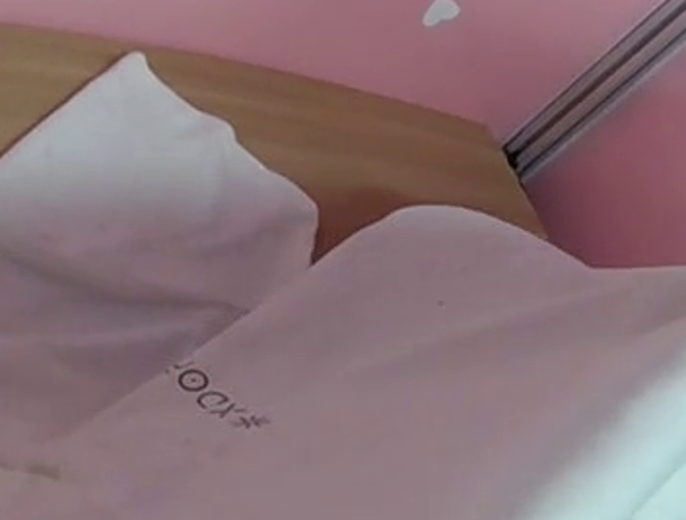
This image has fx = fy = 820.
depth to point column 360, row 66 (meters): 0.706
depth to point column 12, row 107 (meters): 0.461
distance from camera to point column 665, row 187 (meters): 0.792
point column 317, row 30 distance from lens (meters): 0.648
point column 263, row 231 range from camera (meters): 0.533
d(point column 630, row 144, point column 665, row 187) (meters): 0.062
